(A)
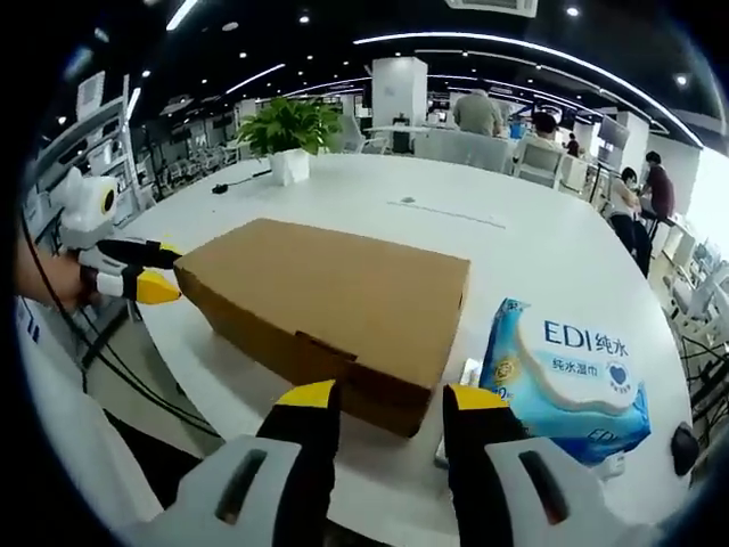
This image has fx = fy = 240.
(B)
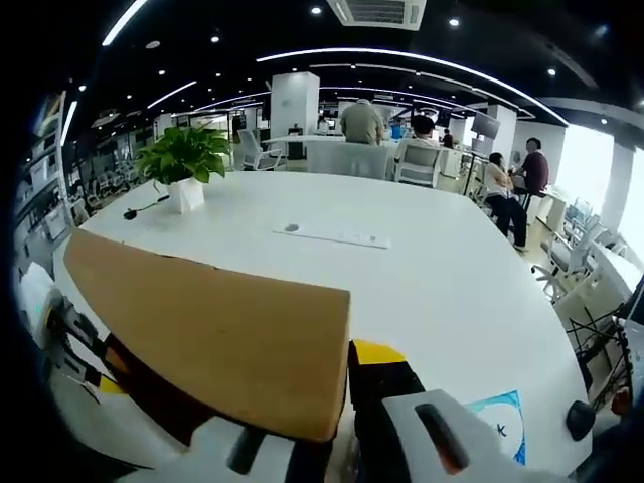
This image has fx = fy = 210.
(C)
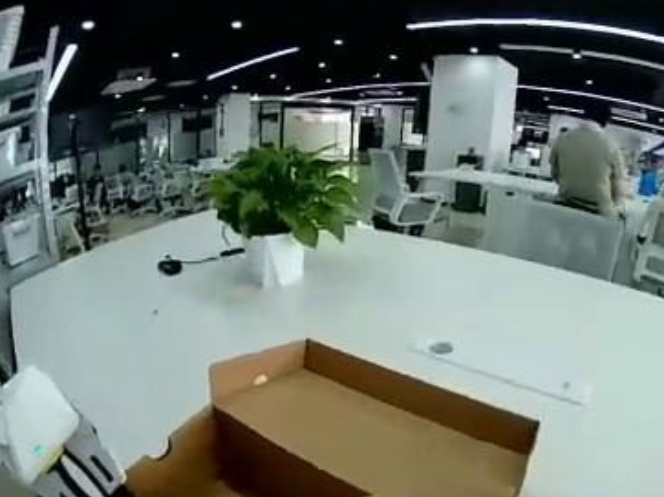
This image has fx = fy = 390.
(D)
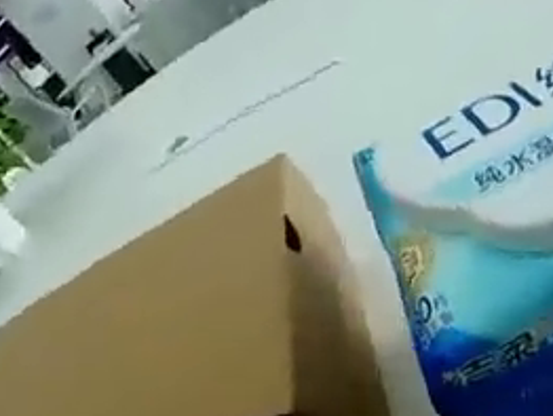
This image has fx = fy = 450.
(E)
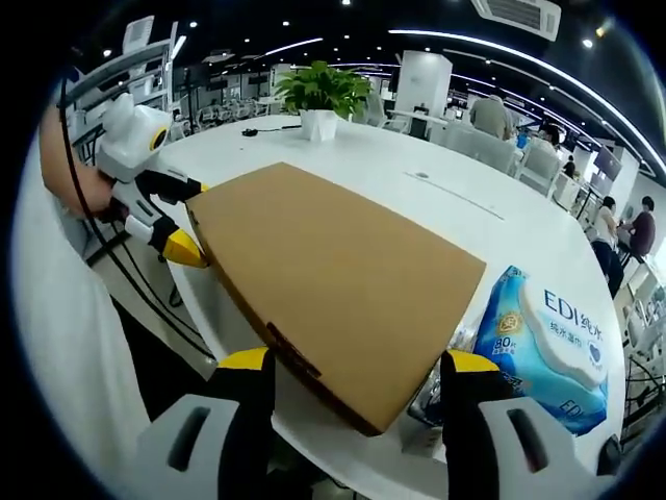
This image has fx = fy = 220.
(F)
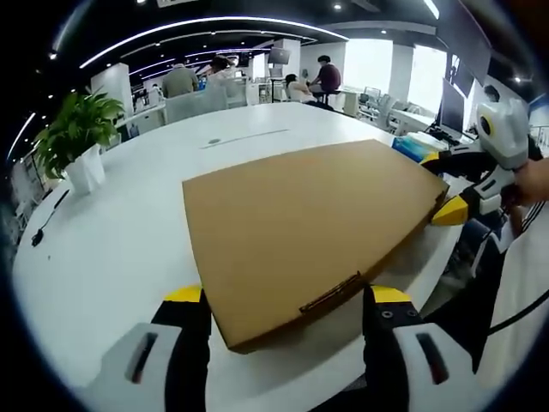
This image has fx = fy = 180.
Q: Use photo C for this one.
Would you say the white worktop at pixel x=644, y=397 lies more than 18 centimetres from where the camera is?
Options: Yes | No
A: Yes
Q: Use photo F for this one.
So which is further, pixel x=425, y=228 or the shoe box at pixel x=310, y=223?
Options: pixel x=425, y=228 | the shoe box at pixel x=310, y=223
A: pixel x=425, y=228
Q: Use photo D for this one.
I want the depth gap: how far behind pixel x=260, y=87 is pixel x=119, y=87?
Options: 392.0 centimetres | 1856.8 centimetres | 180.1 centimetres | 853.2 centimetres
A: 392.0 centimetres
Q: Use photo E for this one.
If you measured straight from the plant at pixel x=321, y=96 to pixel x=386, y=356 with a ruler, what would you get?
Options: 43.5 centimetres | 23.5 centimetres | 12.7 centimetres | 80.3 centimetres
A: 80.3 centimetres
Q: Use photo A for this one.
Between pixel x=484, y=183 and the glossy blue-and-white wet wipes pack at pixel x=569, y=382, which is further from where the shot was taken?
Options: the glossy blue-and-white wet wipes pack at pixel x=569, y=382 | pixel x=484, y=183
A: pixel x=484, y=183
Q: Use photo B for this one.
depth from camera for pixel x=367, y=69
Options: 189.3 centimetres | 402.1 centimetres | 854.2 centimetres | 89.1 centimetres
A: 402.1 centimetres
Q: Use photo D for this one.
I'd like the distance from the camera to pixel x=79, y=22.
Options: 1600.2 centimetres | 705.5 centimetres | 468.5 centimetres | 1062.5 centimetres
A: 468.5 centimetres
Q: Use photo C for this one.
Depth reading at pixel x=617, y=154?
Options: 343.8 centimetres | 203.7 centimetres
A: 203.7 centimetres
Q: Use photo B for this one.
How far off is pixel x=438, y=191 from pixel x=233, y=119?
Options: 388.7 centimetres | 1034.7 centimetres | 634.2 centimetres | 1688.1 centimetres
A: 634.2 centimetres
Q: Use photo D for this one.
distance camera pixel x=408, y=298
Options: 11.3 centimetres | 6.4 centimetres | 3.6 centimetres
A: 11.3 centimetres
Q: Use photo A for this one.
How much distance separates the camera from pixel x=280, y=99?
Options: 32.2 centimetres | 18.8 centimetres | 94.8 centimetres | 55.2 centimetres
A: 55.2 centimetres
